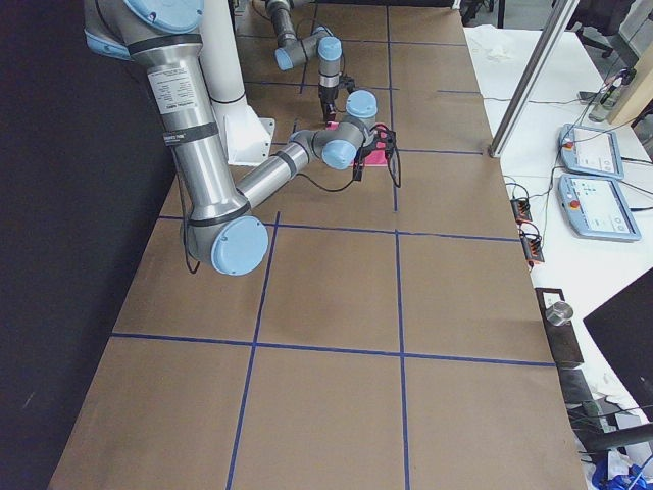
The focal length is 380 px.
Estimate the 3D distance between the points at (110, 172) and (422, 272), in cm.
98.3
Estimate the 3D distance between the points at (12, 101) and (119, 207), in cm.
49.2
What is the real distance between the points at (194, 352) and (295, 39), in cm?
112.1
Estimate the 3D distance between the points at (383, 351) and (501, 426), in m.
0.325
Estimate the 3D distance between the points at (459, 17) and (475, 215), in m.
1.405
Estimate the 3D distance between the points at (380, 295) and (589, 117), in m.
1.418
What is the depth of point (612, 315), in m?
0.905
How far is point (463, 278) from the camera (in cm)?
114.4
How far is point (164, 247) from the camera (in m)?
1.197
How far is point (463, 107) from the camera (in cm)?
162.2
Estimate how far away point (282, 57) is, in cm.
135.9
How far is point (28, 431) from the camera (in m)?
0.892
